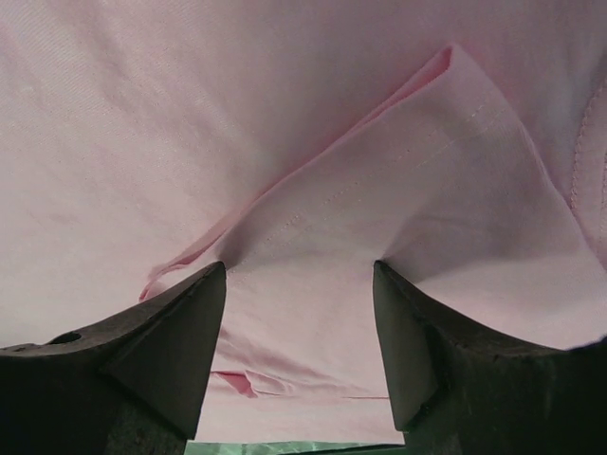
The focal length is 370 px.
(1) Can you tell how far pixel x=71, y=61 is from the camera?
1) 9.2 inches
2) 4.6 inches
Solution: 2)
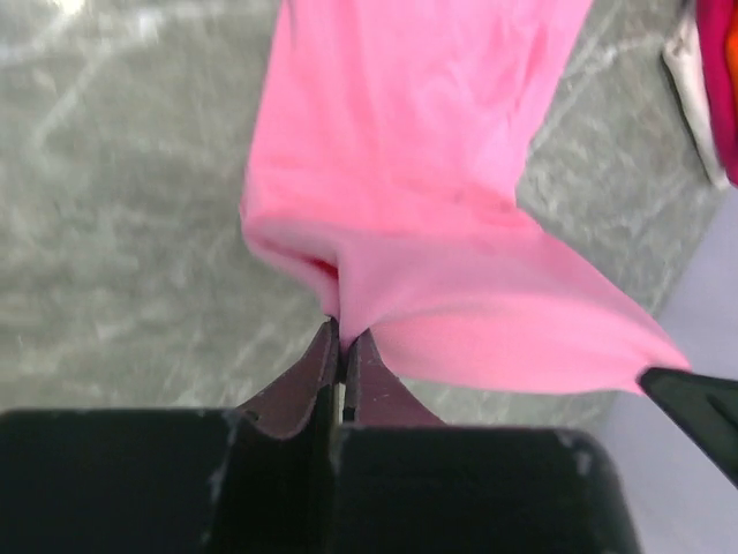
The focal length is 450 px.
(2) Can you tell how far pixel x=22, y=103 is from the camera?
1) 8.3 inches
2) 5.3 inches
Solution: 1)
